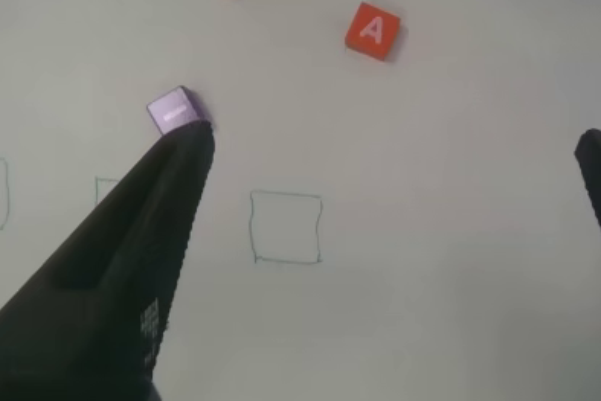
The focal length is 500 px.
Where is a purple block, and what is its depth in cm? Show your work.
Location: (174, 110)
Endpoints: (156, 122), (198, 101)
Span in the image = sqrt((198 - 156)**2 + (122 - 101)**2) = 47 px
Real span ~ 3.2 cm
Depth = focal length * real span / span in the image = 500 * 3.2 / 47 = 34.0 cm
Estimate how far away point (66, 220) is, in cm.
34.8
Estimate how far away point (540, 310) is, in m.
0.34
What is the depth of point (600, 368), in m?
0.34
